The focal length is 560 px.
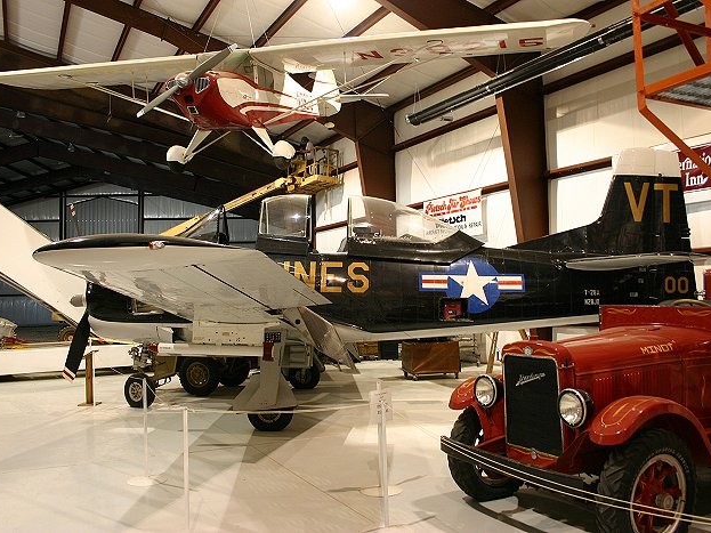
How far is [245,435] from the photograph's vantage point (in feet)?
19.8

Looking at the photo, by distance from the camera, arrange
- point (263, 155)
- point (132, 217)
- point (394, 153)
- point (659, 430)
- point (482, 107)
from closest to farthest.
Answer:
point (659, 430)
point (482, 107)
point (394, 153)
point (263, 155)
point (132, 217)

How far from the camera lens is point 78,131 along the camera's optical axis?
20037 millimetres

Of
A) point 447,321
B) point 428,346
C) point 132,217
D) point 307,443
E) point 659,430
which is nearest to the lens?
point 659,430

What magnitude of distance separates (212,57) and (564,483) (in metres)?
7.73

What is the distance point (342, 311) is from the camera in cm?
659

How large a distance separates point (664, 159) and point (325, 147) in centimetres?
1247

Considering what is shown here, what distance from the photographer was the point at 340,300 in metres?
6.59

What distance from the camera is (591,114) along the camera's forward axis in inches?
408

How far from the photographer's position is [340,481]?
4.44m

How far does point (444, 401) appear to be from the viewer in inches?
315

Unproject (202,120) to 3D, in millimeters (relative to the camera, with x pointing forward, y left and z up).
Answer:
(9718, 2655, 2536)

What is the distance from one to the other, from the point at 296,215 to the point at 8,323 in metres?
9.38

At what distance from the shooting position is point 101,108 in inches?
672

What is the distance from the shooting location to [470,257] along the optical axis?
6905 millimetres

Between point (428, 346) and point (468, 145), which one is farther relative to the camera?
point (468, 145)

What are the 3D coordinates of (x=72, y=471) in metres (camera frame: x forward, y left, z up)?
(4.78, 2.42, -1.76)

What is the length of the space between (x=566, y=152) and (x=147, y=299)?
8.63m

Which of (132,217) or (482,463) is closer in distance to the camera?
(482,463)

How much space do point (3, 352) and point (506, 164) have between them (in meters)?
10.2

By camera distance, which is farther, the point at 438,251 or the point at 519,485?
the point at 438,251

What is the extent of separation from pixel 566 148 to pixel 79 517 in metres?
10.1

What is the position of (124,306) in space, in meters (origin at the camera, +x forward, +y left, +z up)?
(6.93, 2.86, -0.50)
